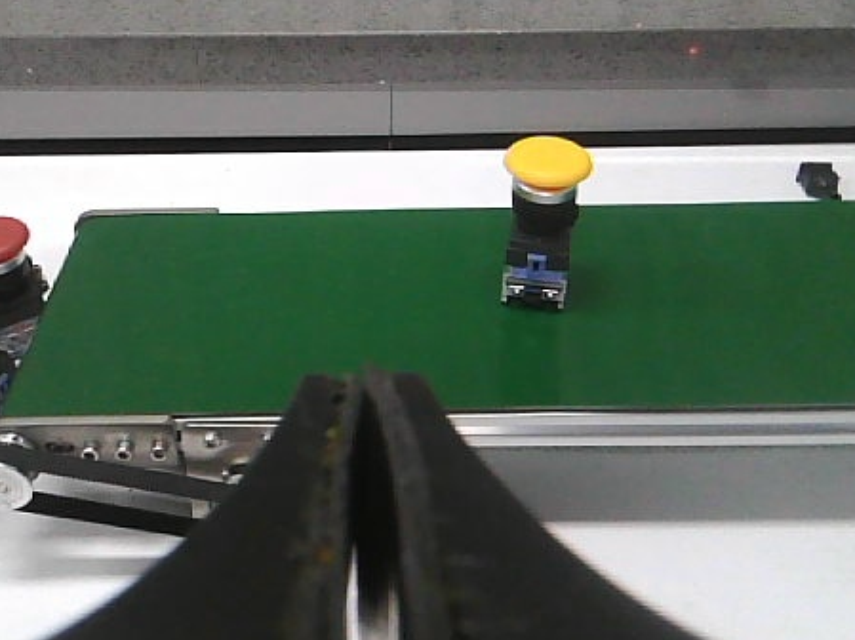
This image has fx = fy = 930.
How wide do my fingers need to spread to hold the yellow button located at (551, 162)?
1.4 inches.

